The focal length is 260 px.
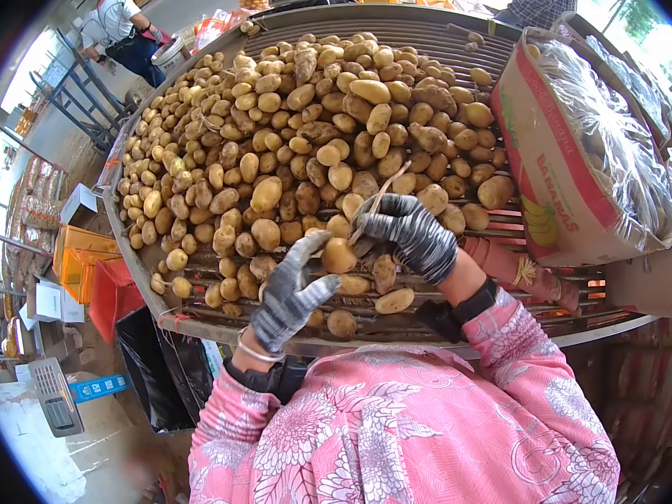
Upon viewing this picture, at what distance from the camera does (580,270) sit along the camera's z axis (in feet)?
1.333

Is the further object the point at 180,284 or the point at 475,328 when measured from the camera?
the point at 180,284

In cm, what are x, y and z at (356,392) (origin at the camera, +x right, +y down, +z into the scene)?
(1.8, 13.8, 22.5)

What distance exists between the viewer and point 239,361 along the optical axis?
10.22 inches

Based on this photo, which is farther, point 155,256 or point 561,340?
point 155,256

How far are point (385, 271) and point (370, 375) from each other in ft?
0.695

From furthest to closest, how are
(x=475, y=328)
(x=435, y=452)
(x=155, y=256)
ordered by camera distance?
(x=155, y=256) > (x=475, y=328) > (x=435, y=452)

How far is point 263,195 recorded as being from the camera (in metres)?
0.453

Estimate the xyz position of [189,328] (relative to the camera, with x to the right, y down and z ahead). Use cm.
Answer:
(-30.3, 15.5, 45.0)

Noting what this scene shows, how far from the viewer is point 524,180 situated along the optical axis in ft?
1.187

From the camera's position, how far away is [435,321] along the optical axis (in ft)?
0.977

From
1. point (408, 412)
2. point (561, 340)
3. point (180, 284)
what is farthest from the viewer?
point (180, 284)

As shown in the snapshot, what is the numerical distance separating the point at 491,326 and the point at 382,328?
0.223m

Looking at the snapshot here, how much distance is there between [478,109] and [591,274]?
1.631ft

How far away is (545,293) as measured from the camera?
37.2 cm

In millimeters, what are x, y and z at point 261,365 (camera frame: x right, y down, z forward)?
(-86, 128, 263)

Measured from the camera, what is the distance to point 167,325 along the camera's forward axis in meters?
0.458

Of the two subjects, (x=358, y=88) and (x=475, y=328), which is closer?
(x=475, y=328)

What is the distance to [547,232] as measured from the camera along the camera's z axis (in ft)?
1.081

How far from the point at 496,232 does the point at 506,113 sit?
0.248 meters

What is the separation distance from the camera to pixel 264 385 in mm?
271

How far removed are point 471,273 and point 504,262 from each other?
208 mm

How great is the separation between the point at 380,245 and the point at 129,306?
98.1 centimetres
